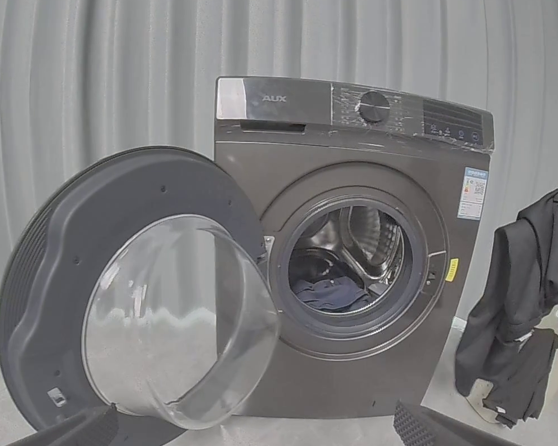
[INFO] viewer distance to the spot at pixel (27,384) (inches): 7.7
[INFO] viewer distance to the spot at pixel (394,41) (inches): 39.2
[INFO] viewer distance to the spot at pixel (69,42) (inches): 33.5
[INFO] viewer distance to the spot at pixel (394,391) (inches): 27.6
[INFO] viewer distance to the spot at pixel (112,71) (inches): 36.4
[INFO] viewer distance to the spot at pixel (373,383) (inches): 27.2
